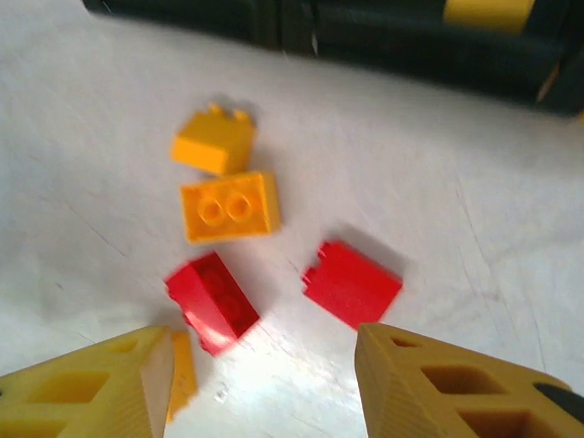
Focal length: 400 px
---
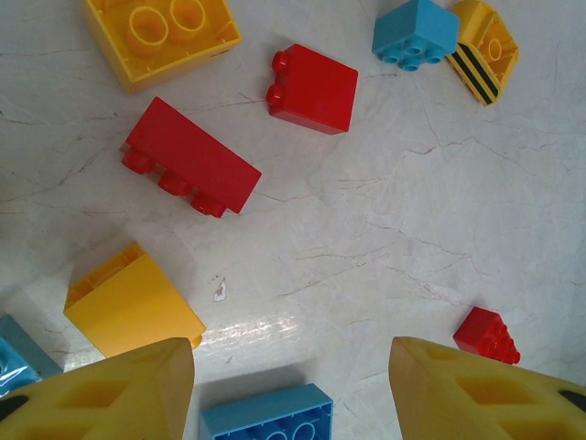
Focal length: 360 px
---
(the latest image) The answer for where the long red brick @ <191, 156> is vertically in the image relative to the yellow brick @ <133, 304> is up.
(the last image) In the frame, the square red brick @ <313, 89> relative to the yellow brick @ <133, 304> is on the right.
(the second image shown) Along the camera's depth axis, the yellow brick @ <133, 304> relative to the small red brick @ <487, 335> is closer.
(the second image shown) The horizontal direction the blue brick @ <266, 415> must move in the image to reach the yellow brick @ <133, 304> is left.
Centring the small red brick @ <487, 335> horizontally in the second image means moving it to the left.
